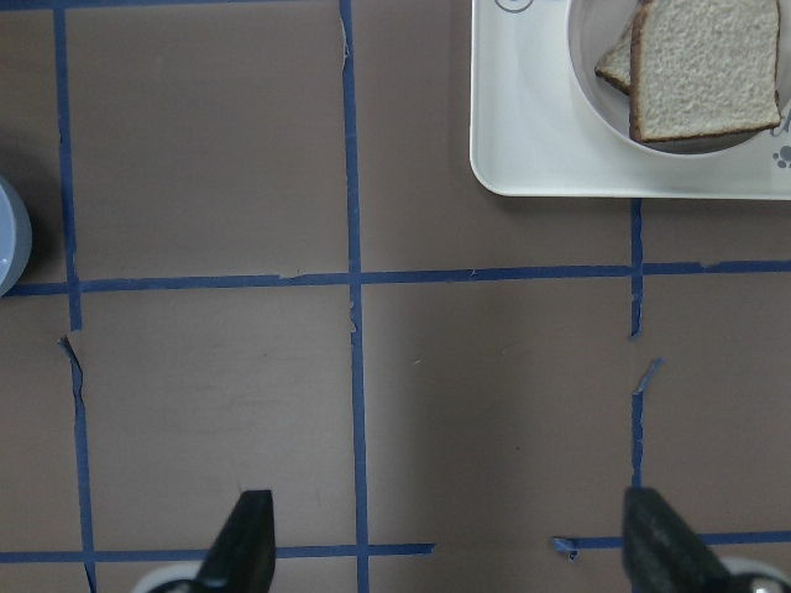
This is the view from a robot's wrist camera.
the bread at <705, 62> forward offset from the fingertips along the gripper's axis (centimeters): 32
the bread at <705, 62> side-to-side offset from the fingertips (centimeters): right: 23
Aim at the bread at <705, 62> image vertical direction: up
